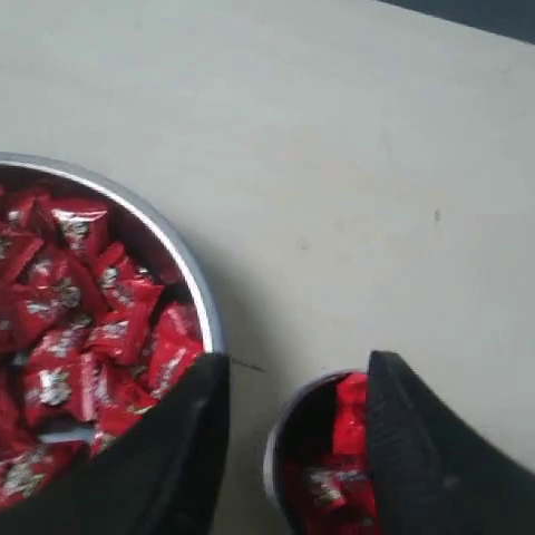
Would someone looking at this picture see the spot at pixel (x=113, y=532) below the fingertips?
yes
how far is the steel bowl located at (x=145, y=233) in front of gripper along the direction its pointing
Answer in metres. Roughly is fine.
~0.15 m
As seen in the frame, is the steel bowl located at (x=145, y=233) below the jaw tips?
no
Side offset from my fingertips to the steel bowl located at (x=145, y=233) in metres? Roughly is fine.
left by 0.07 m
